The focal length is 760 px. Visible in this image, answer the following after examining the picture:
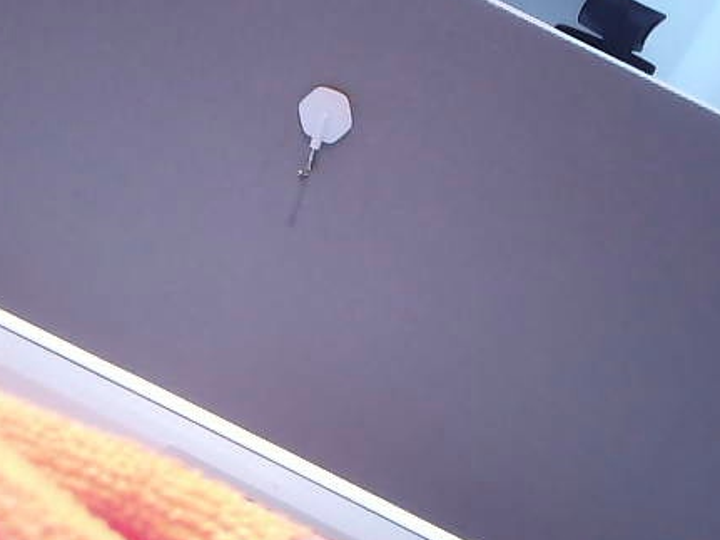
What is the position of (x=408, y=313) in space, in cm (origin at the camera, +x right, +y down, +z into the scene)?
(3.0, 2.7, 47.0)

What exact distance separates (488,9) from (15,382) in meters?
0.384

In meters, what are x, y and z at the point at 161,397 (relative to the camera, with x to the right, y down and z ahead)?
(-0.143, 0.091, 0.542)

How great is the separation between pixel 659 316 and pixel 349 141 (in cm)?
20.3

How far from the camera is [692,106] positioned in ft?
1.283

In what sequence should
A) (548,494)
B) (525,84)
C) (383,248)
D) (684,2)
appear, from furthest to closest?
(684,2) → (548,494) → (383,248) → (525,84)

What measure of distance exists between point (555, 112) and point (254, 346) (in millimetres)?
239

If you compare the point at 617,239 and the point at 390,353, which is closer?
the point at 617,239

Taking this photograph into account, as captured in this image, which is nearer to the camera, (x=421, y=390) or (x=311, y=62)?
(x=311, y=62)

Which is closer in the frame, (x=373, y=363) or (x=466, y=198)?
(x=466, y=198)

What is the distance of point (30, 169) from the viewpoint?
0.484m

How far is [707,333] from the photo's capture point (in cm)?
43.6

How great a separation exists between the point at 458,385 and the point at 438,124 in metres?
0.166

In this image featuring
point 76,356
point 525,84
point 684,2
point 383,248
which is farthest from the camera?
point 684,2

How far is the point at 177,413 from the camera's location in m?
0.545

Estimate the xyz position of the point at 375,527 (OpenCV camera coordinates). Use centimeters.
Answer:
(1.1, 18.1, 53.2)

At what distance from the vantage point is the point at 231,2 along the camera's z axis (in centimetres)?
41.8

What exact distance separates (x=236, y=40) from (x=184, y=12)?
0.033 m

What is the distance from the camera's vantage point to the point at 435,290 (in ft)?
1.508

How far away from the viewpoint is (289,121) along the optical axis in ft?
1.435

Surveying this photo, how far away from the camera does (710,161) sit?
0.399 meters

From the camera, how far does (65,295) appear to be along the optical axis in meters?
0.516

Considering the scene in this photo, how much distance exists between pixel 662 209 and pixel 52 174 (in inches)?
14.40
